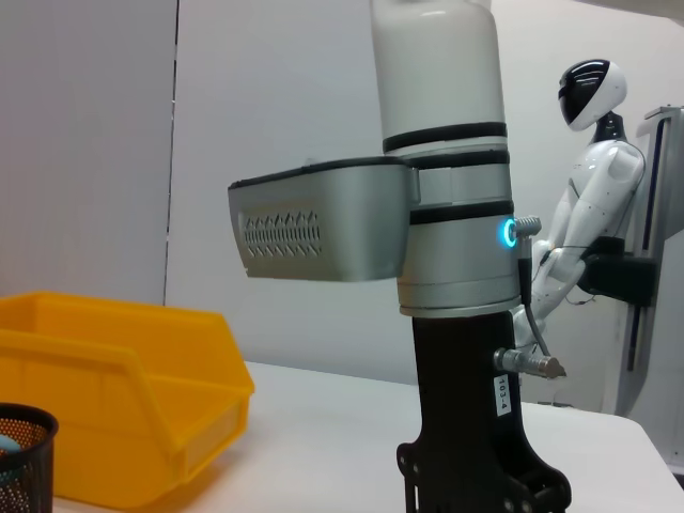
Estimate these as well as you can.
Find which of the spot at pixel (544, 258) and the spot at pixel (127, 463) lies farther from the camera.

the spot at pixel (544, 258)

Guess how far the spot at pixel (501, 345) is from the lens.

approximately 31.1 cm

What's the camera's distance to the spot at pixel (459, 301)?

approximately 30.3 cm

